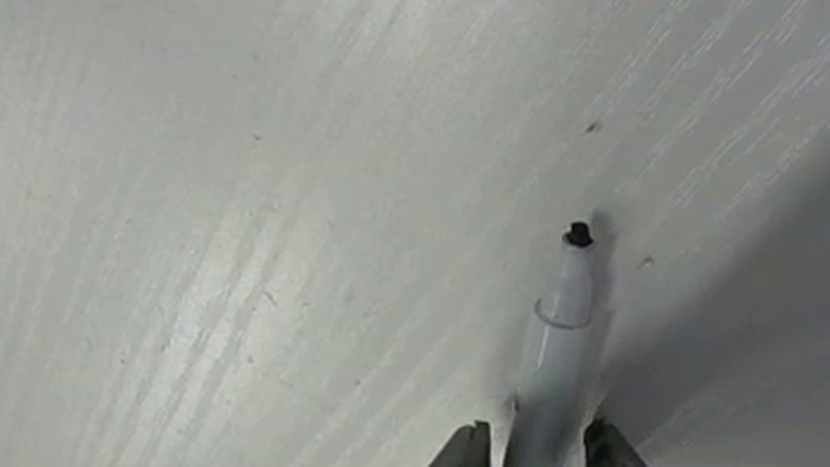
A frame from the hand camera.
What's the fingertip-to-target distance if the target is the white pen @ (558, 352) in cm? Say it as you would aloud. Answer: Two centimetres.
